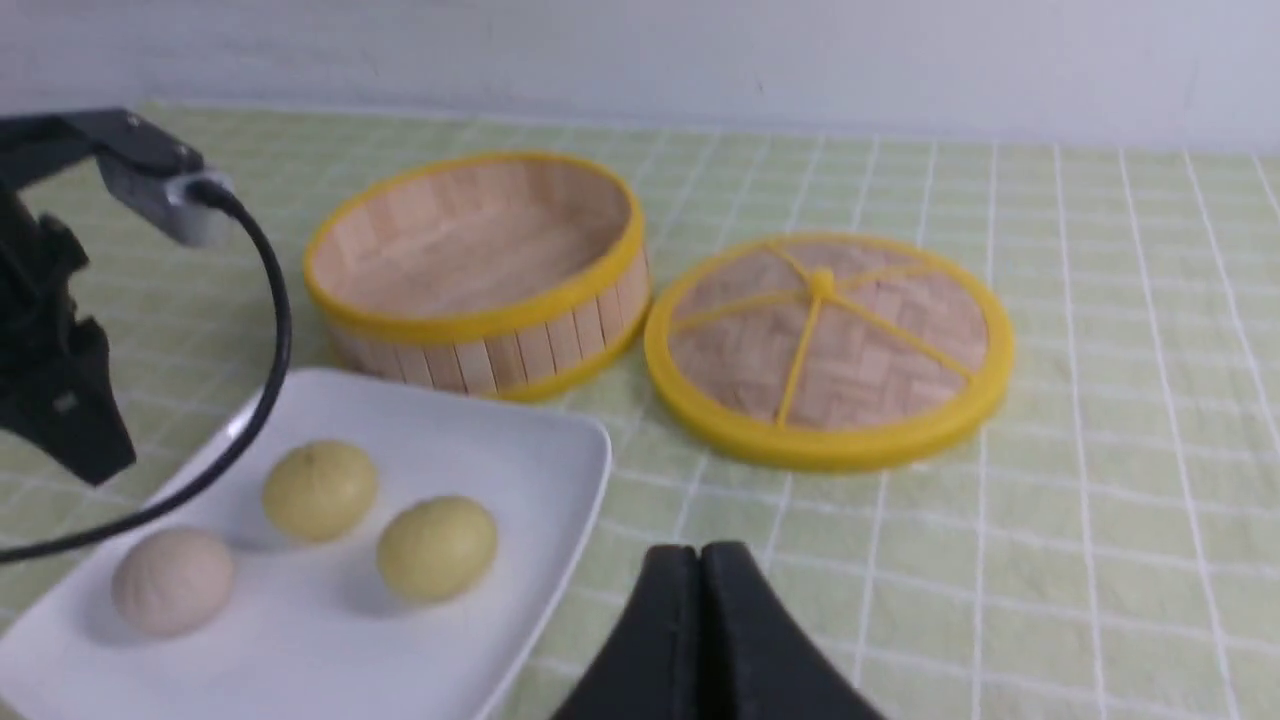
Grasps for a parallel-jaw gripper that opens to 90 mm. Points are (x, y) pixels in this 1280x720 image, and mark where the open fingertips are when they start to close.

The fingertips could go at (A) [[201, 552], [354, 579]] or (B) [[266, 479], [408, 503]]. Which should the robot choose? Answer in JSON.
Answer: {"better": "B", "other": "misses"}

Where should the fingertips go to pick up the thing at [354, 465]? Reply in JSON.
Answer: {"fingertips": [[280, 550], [381, 460]]}

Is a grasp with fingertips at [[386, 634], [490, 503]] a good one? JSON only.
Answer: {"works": true}

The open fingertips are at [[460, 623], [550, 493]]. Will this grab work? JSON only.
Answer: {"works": false, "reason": "slips"}

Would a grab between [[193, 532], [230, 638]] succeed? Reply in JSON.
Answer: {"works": true}

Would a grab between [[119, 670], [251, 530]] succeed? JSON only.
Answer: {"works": true}

